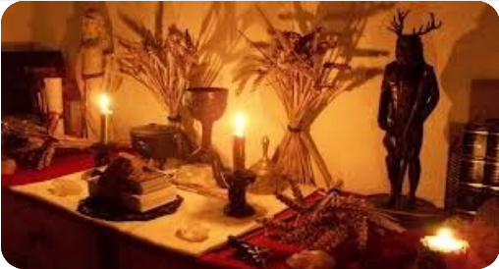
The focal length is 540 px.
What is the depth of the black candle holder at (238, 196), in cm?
134.9
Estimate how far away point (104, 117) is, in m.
1.649
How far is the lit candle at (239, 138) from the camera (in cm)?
134.3
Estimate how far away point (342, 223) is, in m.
1.231
